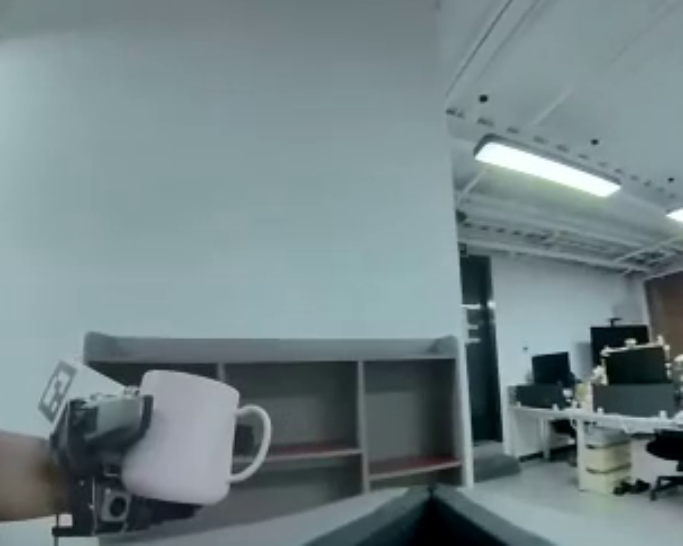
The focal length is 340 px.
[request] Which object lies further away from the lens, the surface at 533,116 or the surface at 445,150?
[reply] The surface at 533,116.
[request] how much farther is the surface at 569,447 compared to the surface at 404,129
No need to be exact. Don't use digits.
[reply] Eighty-four inches.
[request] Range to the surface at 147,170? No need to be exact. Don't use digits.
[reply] Thirty-eight inches.
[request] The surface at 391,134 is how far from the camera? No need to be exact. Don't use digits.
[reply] Forty-five inches.
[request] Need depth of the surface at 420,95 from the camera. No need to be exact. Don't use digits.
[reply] Forty-eight inches.
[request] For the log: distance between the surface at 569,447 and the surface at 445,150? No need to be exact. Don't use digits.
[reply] One hundred sixty-six inches.
